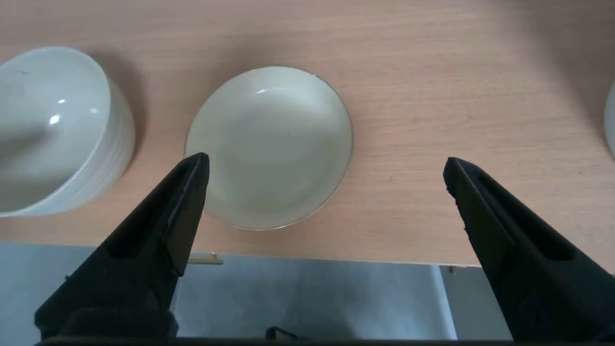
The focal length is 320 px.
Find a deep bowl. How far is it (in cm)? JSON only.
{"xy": [48, 125], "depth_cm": 31.2}
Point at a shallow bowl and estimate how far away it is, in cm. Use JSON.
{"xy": [269, 144], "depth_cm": 27.8}
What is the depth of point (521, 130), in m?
0.249
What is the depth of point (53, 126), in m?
0.314
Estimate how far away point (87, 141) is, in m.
0.306
